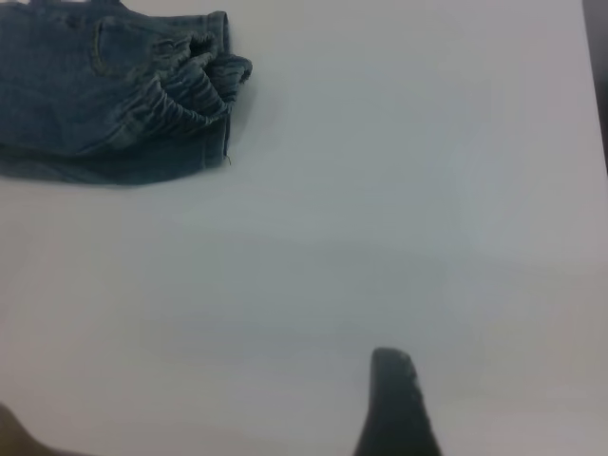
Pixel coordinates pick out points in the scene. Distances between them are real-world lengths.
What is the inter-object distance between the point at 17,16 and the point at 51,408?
16.10 inches

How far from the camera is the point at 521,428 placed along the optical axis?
15.93 inches

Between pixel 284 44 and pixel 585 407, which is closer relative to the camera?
pixel 585 407

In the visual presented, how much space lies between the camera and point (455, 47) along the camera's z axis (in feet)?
2.008

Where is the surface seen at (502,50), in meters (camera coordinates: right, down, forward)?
(0.213, -0.192, 0.611)

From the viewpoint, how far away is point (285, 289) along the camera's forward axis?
1.507 feet

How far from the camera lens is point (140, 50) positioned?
53.5cm

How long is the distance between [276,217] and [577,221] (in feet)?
0.837

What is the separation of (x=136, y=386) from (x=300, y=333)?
12.5cm

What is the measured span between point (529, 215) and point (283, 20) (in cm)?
33.4

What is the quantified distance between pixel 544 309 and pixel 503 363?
0.059 m

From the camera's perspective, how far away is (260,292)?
0.458m

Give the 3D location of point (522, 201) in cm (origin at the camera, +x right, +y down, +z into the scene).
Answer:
(19.5, -2.7, 50.6)

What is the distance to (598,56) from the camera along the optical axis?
75.5cm

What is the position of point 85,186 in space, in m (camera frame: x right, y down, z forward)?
(-0.187, -0.041, 0.510)

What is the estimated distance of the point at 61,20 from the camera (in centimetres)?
58.2

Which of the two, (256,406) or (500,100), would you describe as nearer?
(256,406)

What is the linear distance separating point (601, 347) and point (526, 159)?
0.182 metres

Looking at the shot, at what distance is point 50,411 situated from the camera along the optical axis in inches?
16.08

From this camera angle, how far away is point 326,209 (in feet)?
1.643
